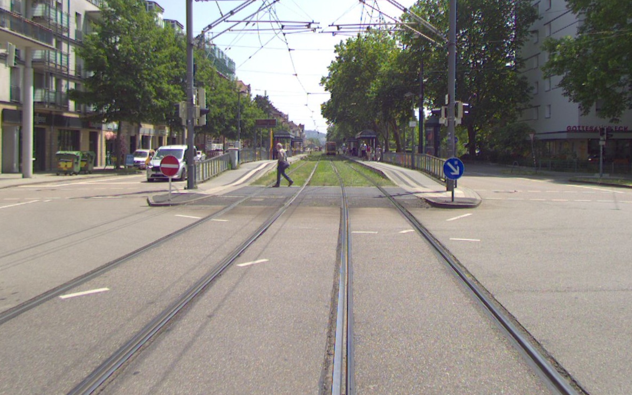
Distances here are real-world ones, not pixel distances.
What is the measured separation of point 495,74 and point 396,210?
156 feet

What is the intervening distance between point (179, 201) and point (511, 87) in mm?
48291

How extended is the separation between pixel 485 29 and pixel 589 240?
53.2 meters

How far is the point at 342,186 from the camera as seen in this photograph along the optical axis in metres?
21.1

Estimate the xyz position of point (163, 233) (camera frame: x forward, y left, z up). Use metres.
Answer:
(9.35, 2.67, -0.61)

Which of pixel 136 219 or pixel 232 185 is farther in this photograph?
pixel 232 185

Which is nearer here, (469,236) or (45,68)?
(469,236)

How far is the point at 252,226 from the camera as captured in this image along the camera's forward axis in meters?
10.3

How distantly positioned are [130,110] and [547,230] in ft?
124

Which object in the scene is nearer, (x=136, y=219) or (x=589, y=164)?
(x=136, y=219)

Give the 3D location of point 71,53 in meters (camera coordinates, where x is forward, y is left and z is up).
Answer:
(40.56, 19.28, 10.87)

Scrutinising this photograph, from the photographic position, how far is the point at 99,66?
3712 centimetres

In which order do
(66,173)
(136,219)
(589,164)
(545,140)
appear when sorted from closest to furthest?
(136,219) < (66,173) < (589,164) < (545,140)

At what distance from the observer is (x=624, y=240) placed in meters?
9.13

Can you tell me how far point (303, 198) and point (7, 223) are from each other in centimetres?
800

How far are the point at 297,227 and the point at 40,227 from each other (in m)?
5.02

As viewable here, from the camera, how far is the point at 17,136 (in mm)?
33724

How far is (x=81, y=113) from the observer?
42.6 meters

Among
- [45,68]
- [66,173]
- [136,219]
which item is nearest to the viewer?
[136,219]

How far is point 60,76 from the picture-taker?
39.0 metres

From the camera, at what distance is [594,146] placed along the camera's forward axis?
5742cm

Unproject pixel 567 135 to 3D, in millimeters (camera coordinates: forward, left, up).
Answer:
(48794, -22458, 5390)

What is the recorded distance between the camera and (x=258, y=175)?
26.1 m
